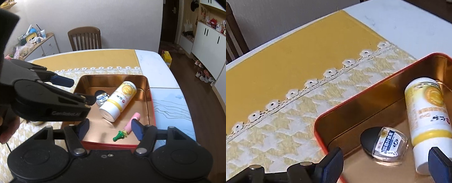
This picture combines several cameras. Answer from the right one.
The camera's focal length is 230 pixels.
Comparing the surface at (285, 137) and the black oval case at (384, 146), the more distant object is the surface at (285, 137).
Comparing the yellow cloth at (280, 64) with the white-and-yellow bottle at (429, 119), the nearer to the camera is the white-and-yellow bottle.
Along the depth axis, the surface at (302, 20) lies beyond the surface at (286, 181) by 1113mm.
The estimated depth of the surface at (418, 148) from the camera is 208mm.
From the lens, the surface at (433, 82) is about 247mm away.
Of the surface at (235, 133) and the surface at (389, 167), the one in front from the camera's view is the surface at (389, 167).
The actual distance between the white-and-yellow bottle at (429, 119) and the surface at (389, 167) is close to 71mm.
Taking depth into account, the yellow cloth at (280, 64) and the surface at (302, 20) are 857mm apart.
